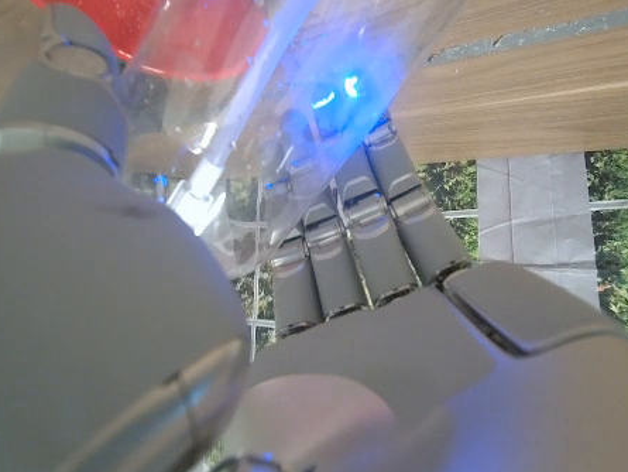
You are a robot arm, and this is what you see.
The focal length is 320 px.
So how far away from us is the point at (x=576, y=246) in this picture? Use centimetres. 43.8 centimetres
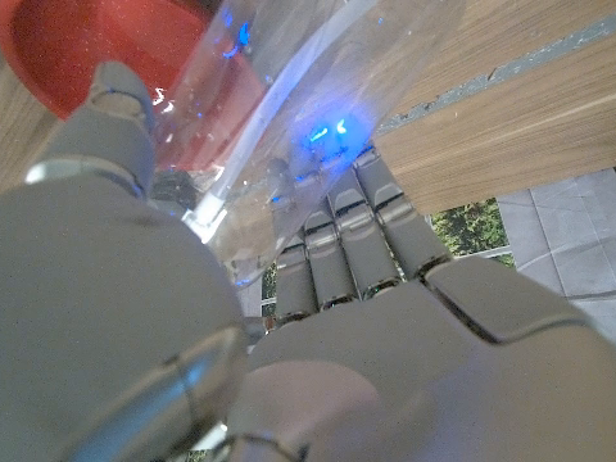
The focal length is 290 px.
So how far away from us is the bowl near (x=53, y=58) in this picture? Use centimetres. 21.5 centimetres
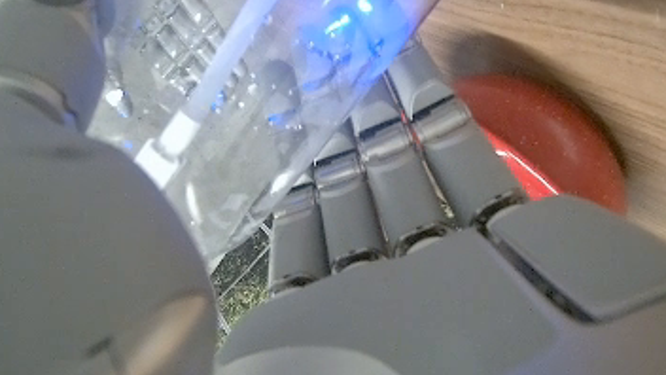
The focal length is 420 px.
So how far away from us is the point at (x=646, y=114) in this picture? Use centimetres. 19.5 centimetres
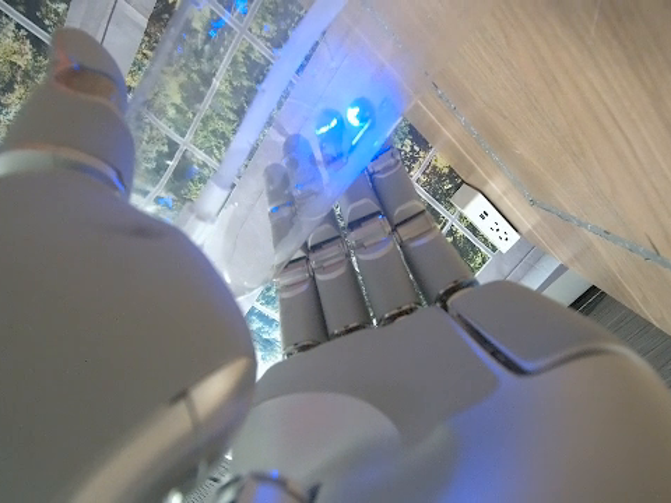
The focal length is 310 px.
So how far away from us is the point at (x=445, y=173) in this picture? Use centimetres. 65.4 centimetres
